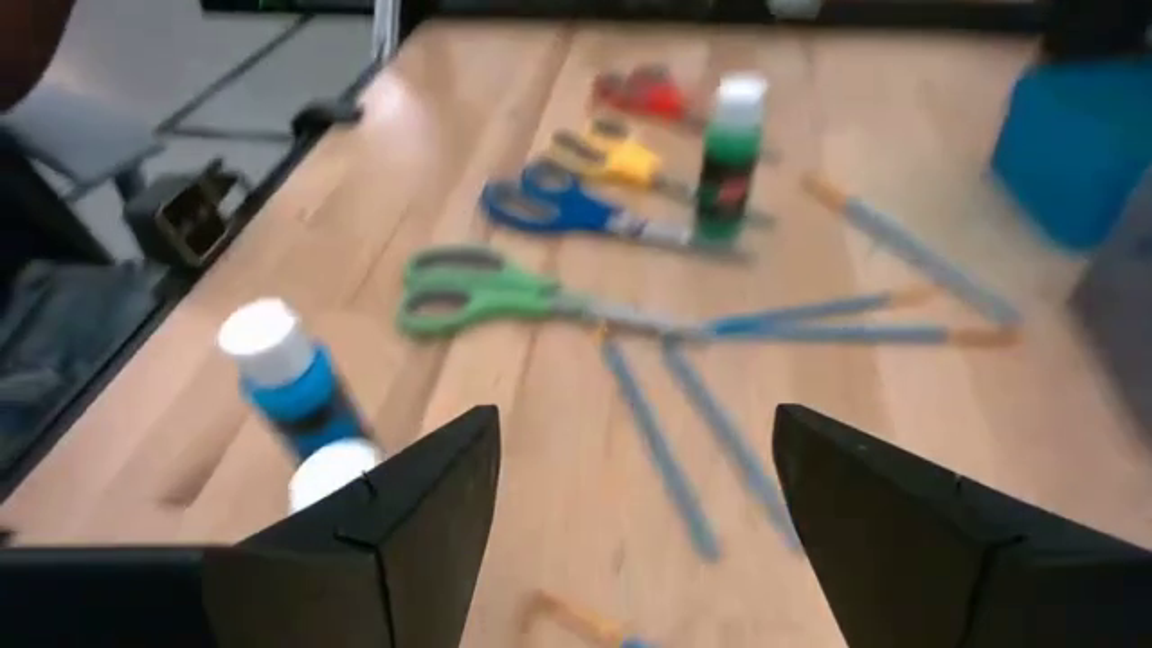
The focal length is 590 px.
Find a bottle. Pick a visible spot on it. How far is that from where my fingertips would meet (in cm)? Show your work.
Where the fingertips would meet: pixel (636, 428), depth ≈ 10.9 cm
Bottle: pixel (733, 128), depth ≈ 33.3 cm
Forward = object depth − fingertip depth = 33.3 − 10.9 = 22.4 cm
Right of the fingertips ≈ 7.8 cm
Down from the fingertips ≈ -13.3 cm
Distance = √(forward² + right² + down²) = √(22.4² + 7.8² + (-13.3)²) = 27.2 cm
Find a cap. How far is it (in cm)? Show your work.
Pixel: (261, 339)
Edges: (239, 308), (296, 378)
Apparent size = √((296 − 239)² + (378 − 308)²) = 90 px
Real size ≈ 3.3 cm
Distance from the camera = focal length × real size ÷ apparent size = 590 × 3.3 ÷ 90 = 21.6 cm
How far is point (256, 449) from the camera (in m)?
0.29
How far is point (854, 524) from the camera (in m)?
0.08
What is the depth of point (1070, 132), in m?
0.35
